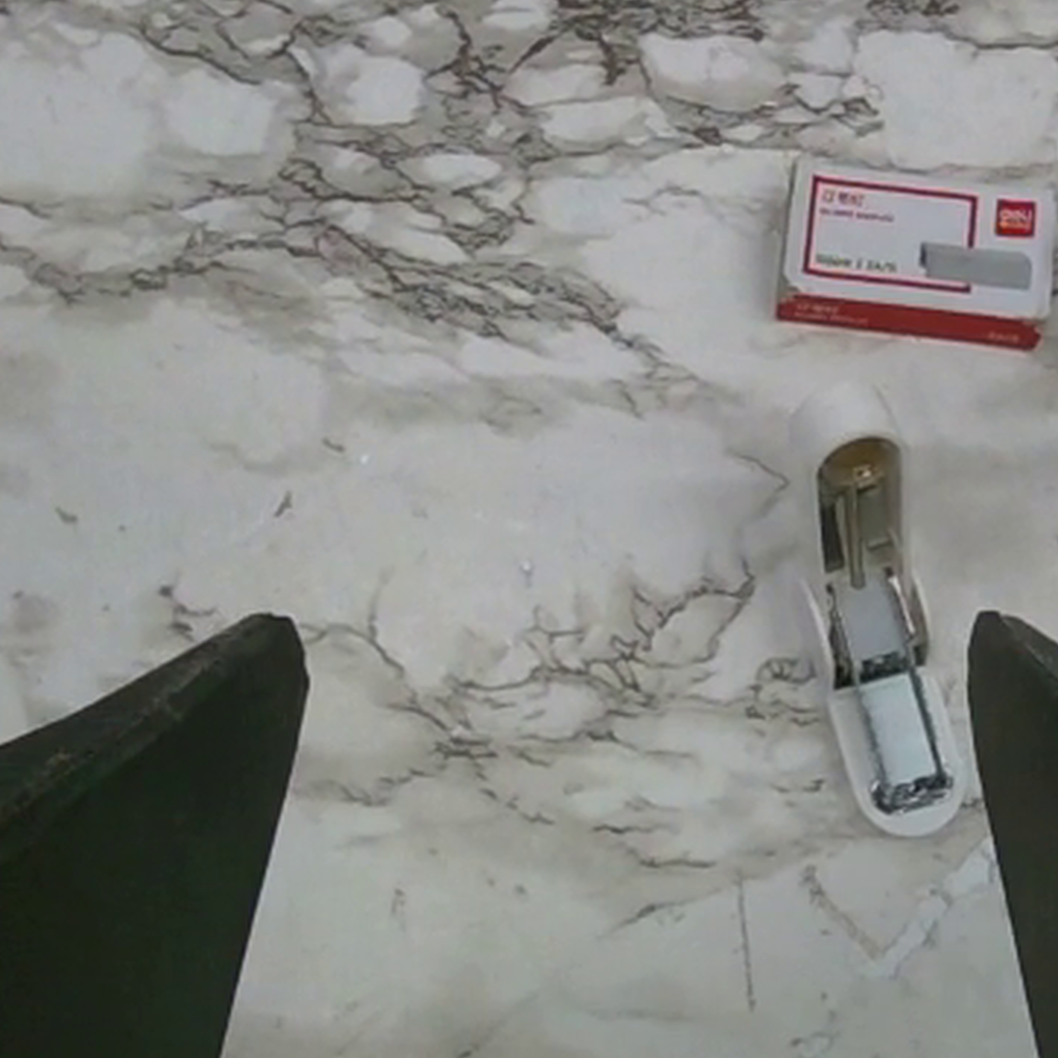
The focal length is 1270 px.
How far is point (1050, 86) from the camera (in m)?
0.347
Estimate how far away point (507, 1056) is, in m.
0.295
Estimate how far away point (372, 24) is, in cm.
35.0
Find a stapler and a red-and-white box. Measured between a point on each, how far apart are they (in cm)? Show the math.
Stapler: at (866, 612), depth: about 29.3 cm
Red-and-white box: at (916, 255), depth: about 32.0 cm
Offset across the image: about 8.9 cm
Depth offset = 32.0 - 29.3 = 2.7 cm
Straight-line distance = sqrt(offset across the image^2 + depth offset^2) = sqrt(8.9^2 + 2.7^2) = 9.3 cm
